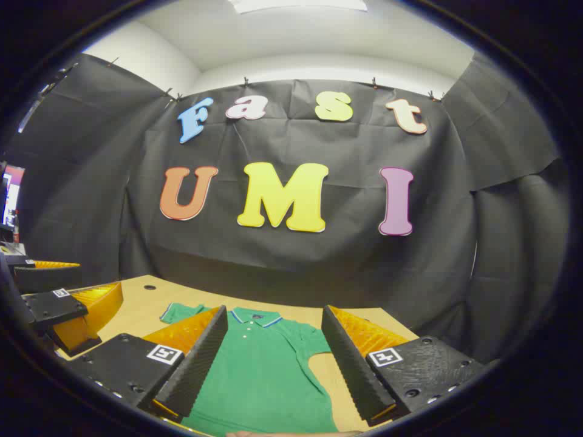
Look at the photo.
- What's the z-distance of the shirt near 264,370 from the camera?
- ~29.8cm
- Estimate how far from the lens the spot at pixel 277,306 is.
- ~71.2cm
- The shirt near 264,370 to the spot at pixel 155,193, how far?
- ~97.9cm
